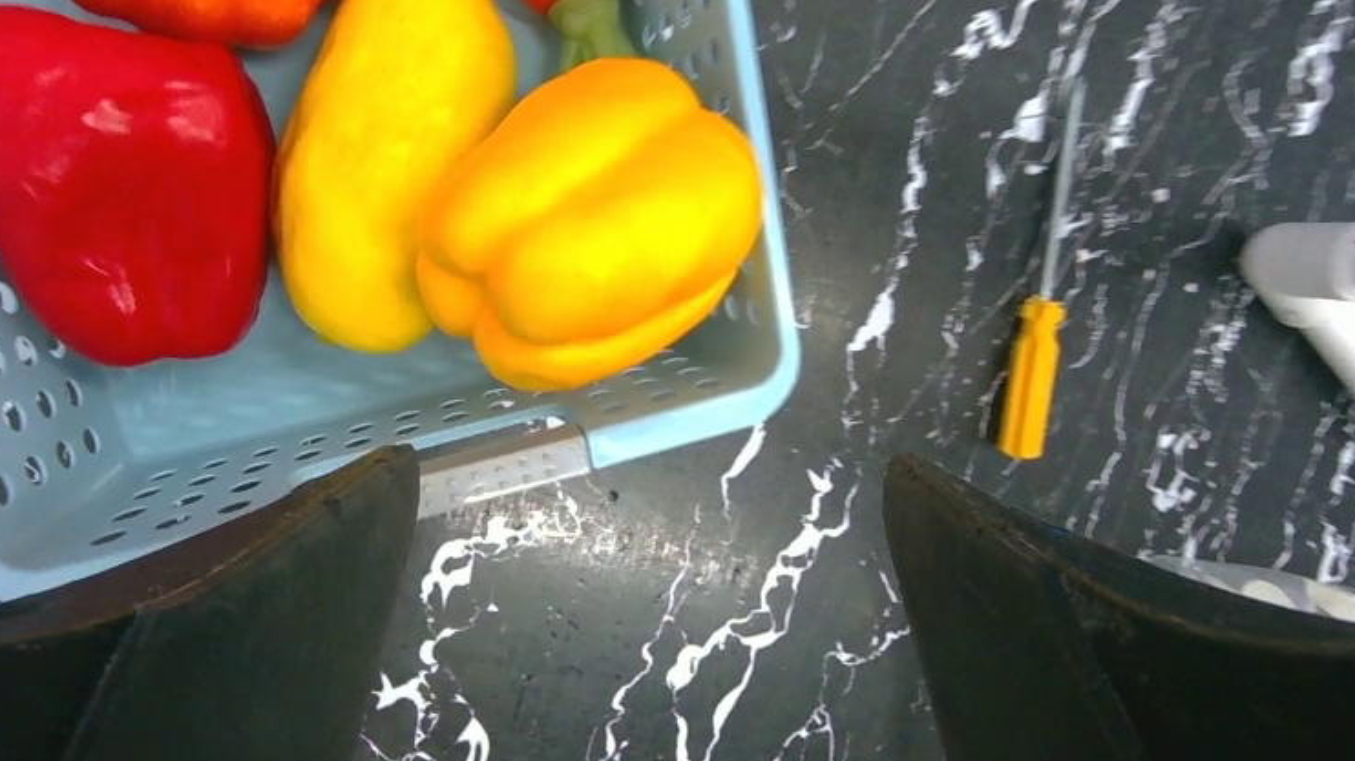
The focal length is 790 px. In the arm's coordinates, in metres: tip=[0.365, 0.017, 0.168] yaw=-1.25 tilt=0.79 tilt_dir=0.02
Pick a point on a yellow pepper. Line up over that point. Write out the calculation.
Yellow pepper: at (590, 223)
Where the gripper would land: (560, 393)
Error right in the picture ≈ -0.004 m
Error up in the picture ≈ 0.046 m
Picture right, in the arm's axes = (cos(yaw), sin(yaw)) = (cos(-1.25), sin(-1.25)) = (0.315, -0.949)
Picture up, in the arm's axes = (-sin(yaw), cos(yaw)) = (0.949, 0.315)
Move = error right * picture right + error up * picture up = -0.004 * (0.315, -0.949) + 0.046 * (0.949, 0.315) = (0.042, 0.018) m
New position = tip + move = (0.365, 0.017) + (0.042, 0.018) = (0.407, 0.035) m
Distance to move = sqrt(0.042^2 + 0.018^2) = 0.046 m
Lined up before the move (within 0.02 m)? 0.046 >= 0.02, so no
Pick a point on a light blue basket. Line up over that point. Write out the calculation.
Light blue basket: at (84, 460)
Where the gripper would land: (560, 393)
Error right in the picture ≈ -0.133 m
Error up in the picture ≈ -0.018 m
Picture right, in the arm's axes = (cos(yaw), sin(yaw)) = (cos(-1.25), sin(-1.25)) = (0.315, -0.949)
Picture up, in the arm's axes = (-sin(yaw), cos(yaw)) = (0.949, 0.315)
Move = error right * picture right + error up * picture up = -0.133 * (0.315, -0.949) + (-0.018) * (0.949, 0.315) = (-0.059, 0.121) m
New position = tip + move = (0.365, 0.017) + (-0.059, 0.121) = (0.306, 0.138) m
Distance to move = sqrt((-0.059)^2 + 0.121^2) = 0.135 m
Lined up before the move (within 0.02 m)? 0.135 >= 0.02, so no
